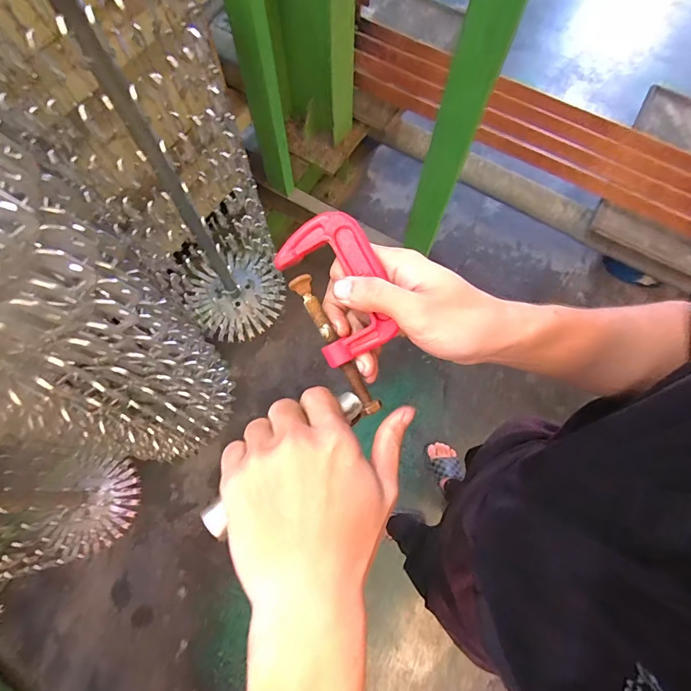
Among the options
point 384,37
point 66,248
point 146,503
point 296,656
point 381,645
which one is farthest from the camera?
point 384,37

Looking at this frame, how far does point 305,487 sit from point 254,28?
1007 mm

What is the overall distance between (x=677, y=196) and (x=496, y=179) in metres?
0.575

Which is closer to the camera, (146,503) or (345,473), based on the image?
(345,473)

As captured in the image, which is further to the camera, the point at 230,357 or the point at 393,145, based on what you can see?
the point at 393,145

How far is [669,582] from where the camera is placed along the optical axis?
7.56 inches

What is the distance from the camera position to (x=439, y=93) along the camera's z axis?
4.831ft

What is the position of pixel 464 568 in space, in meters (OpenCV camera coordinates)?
(0.138, 0.258, 0.458)

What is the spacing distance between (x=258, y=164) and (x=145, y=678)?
5.366ft

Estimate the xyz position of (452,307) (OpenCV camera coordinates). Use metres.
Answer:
(0.064, -0.023, 0.235)

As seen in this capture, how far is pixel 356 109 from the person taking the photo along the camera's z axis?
1.496 meters

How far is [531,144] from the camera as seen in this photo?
4.393 ft

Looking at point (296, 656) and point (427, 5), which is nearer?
point (296, 656)

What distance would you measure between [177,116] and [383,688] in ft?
4.838

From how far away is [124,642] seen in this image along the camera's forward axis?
1.248 m

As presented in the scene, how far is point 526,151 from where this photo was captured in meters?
1.350

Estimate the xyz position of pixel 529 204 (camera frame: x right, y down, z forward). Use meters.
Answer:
(0.702, -0.537, 1.510)

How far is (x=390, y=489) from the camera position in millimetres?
237

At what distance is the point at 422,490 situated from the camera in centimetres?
135.6

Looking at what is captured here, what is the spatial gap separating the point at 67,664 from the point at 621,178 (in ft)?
7.568

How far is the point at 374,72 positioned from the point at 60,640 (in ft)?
7.034

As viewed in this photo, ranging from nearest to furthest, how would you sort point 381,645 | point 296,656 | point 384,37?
point 296,656, point 381,645, point 384,37

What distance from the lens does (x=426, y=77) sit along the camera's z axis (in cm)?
147.5
